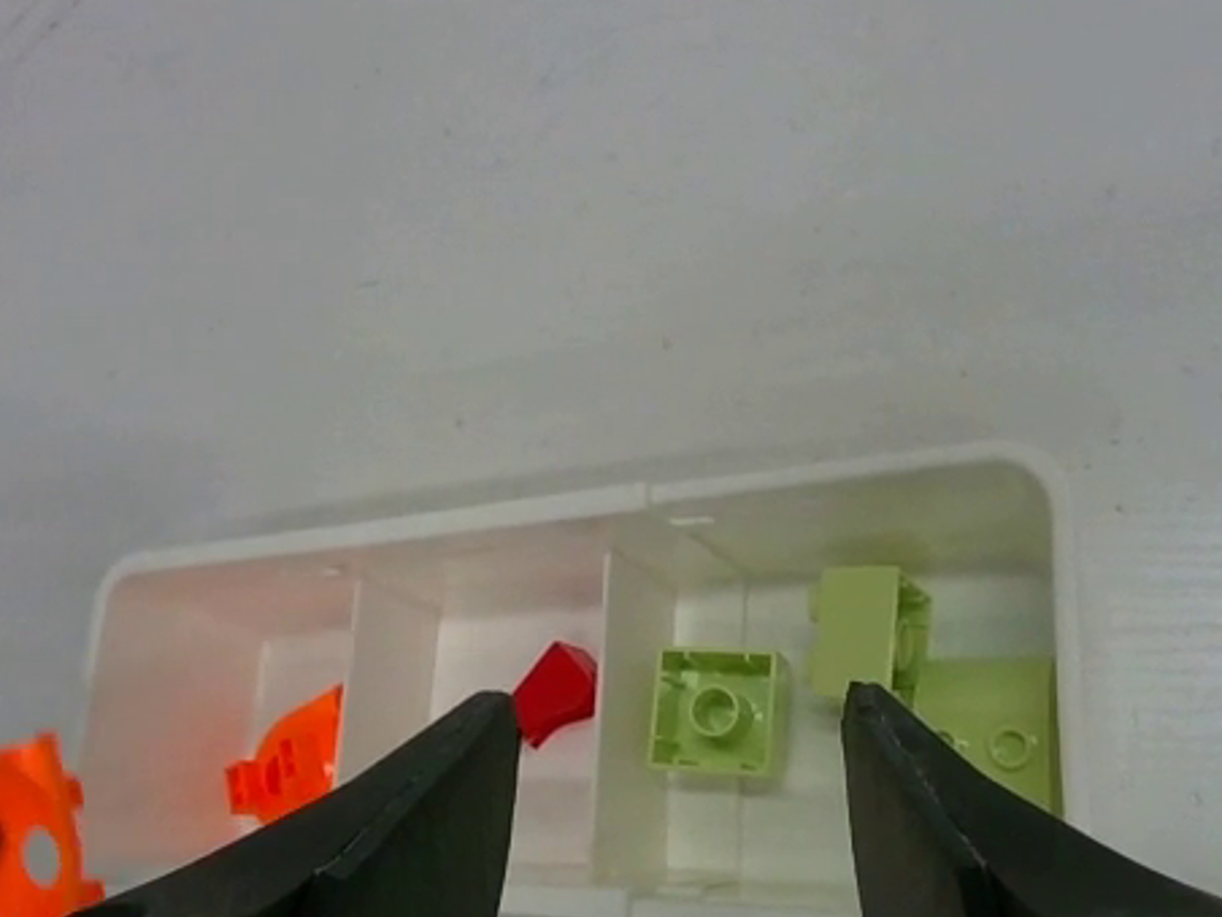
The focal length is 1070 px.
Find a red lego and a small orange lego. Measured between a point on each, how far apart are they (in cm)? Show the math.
Red lego: pixel (558, 693), depth ≈ 29.9 cm
Small orange lego: pixel (293, 766), depth ≈ 33.3 cm
Difference across the image ≈ 9.2 cm
Depth difference = 33.3 - 29.9 = 3.4 cm
Total distance = √(difference across the image² + depth difference²) = √(9.2² + 3.4²) = 9.8 cm
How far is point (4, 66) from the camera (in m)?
0.59
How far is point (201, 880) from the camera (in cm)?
8.4
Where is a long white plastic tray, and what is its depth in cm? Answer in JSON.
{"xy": [420, 612], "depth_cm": 33.5}
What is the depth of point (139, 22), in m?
0.53
